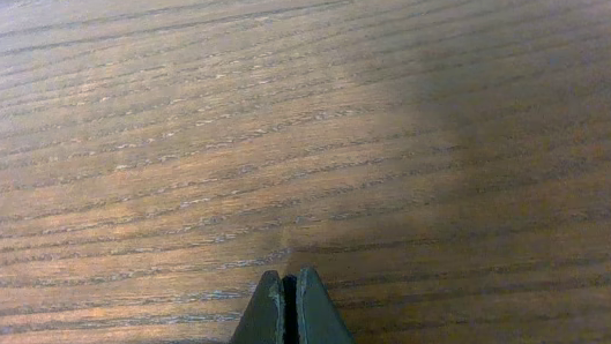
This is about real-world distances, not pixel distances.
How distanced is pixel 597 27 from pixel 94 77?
17.8 centimetres

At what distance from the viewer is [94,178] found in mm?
127

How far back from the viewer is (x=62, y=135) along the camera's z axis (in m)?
0.137

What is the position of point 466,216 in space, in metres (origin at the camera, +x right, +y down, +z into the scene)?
(0.043, 0.012, 0.104)

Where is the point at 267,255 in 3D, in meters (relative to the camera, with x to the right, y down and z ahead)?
(-0.011, 0.024, 0.108)

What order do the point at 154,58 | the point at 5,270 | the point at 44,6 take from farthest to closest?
the point at 44,6 > the point at 154,58 > the point at 5,270

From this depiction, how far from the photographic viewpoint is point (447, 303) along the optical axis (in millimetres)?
97

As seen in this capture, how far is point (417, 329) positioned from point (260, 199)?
0.055 meters

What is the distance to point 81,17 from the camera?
0.160m

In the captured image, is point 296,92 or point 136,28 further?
point 136,28

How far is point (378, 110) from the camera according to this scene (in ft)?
0.393

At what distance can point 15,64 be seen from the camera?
0.512 feet

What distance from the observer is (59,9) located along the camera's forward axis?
0.540ft

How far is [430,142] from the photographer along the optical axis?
11.3cm

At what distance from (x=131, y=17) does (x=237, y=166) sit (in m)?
0.090

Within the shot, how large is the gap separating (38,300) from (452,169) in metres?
0.132

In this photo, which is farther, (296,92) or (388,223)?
(296,92)

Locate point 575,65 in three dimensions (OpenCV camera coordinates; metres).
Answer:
(0.081, -0.032, 0.115)

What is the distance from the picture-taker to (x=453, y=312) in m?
0.095

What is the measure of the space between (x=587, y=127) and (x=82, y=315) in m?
0.156

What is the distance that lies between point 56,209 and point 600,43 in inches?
7.22

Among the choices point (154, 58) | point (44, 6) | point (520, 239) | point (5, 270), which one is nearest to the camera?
point (520, 239)
